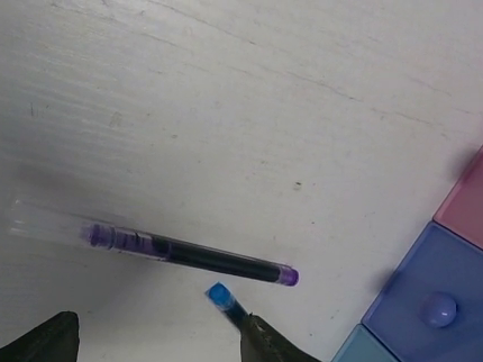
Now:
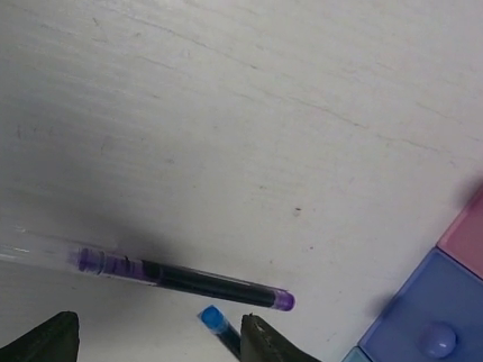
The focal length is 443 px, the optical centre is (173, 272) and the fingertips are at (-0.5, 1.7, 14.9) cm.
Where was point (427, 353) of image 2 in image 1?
[429, 323]
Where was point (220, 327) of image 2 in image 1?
[227, 304]
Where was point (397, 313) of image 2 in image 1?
[398, 287]
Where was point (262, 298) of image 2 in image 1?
[267, 273]
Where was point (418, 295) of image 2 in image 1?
[418, 268]
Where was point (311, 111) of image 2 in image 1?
[308, 86]
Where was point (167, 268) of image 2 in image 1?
[175, 243]
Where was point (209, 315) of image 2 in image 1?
[216, 292]
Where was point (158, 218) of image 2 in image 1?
[164, 195]
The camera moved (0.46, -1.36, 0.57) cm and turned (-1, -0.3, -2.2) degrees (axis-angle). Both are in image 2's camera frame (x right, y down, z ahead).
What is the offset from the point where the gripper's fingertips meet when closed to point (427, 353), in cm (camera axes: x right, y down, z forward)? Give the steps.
Same point in image 1: (429, 323)
Lens distortion: small
With the camera's turn undone = (429, 323) rotated by (1, 0.3, 2.2) degrees = (430, 325)
Parallax in y = 325 - 353 = -28 px
Pixels from centre = 325 - 272 = 53 px
Depth = (focal length * move down - pixels from centre * move ahead) / parallax = (443 * (-1.36) - 53 * 0.57) / (-28) = (-602.48 - 30.21) / (-28) = -632.69 / (-28) = 22.6 cm
Right of the camera: about 13.1 cm
Down from the camera: about 4.2 cm
Offset = (right, down, depth) - fingertips = (13.1, 4.2, 22.6) - (-0.5, 1.7, 14.9) = (13.6, 2.5, 7.7) cm
Would closing now pinch that exact spot? no
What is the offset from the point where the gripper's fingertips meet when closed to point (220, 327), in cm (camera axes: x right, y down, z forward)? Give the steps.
Same point in image 1: (227, 304)
Lens distortion: small
With the camera's turn undone = (227, 304) rotated by (1, 0.3, 2.2) degrees = (228, 298)
Parallax in y = 298 - 327 = -29 px
Pixels from centre = 298 - 272 = 26 px
Depth = (focal length * move down - pixels from centre * move ahead) / parallax = (443 * (-1.36) - 26 * 0.57) / (-29) = (-602.48 - 14.82) / (-29) = -617.3 / (-29) = 21.3 cm
Right of the camera = (x - centre x) * depth / focal length = (220 - 173) * 21.3 / 443 = 2.3 cm
Down from the camera = (y - centre y) * depth / focal length = (327 - 272) * 21.3 / 443 = 2.6 cm
Offset = (right, down, depth) - fingertips = (2.3, 2.6, 21.3) - (-0.5, 1.7, 14.9) = (2.8, 0.9, 6.4) cm
Would closing now pinch that exact spot? no
